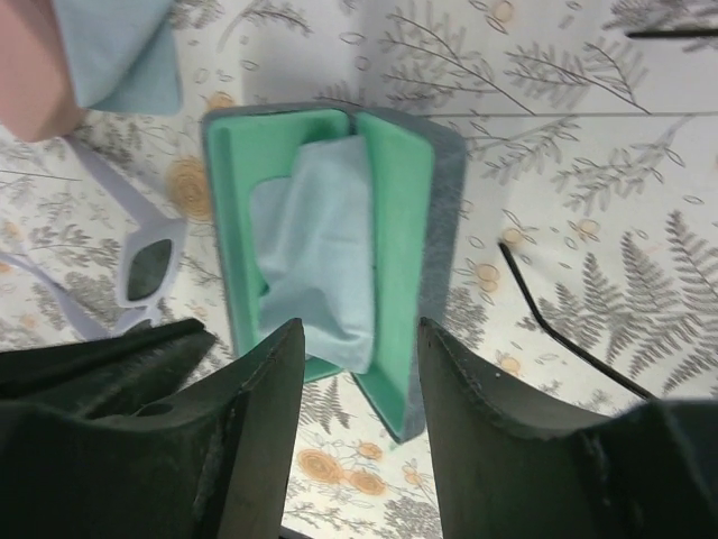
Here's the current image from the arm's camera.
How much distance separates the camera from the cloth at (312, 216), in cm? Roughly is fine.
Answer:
21 cm
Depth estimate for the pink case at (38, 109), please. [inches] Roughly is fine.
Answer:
9 in
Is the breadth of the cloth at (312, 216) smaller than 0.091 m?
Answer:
yes
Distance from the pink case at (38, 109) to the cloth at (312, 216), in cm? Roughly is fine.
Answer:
17 cm
